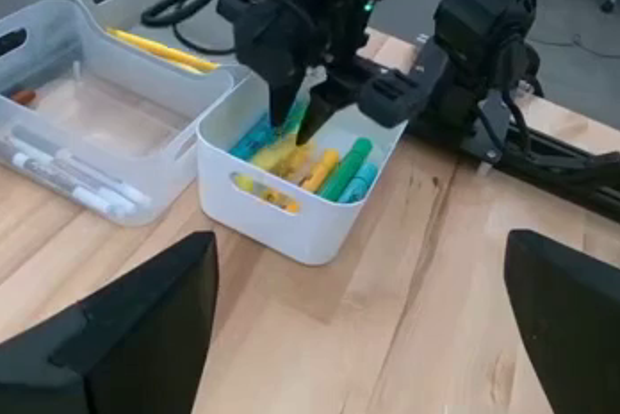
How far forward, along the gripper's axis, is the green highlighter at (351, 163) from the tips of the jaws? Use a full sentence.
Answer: The green highlighter at (351, 163) lies ahead of the gripper tips, along the gripper axis, by 15.8 inches.
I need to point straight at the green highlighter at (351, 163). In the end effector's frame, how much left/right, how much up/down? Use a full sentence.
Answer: Aligning the claw with the green highlighter at (351, 163) in the end effector's frame takes 0.9 inches right and 5.0 inches down.
